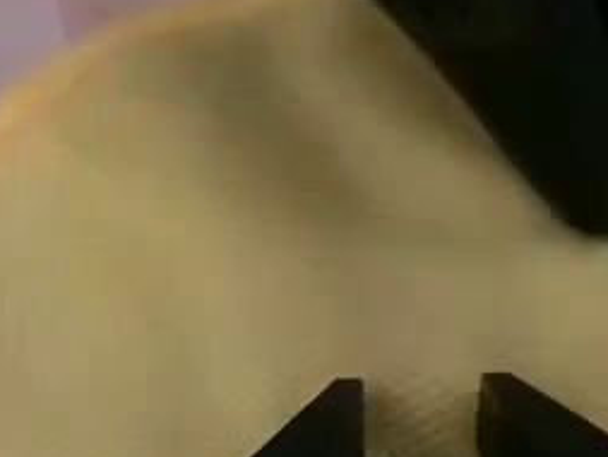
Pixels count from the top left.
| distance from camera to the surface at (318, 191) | 13.8 centimeters. |
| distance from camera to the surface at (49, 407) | 13.0 centimeters. |
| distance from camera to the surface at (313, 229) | 13.4 centimeters. |
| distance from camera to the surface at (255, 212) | 13.9 centimeters. |
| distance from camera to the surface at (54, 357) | 13.4 centimeters. |
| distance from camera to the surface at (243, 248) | 13.5 centimeters. |
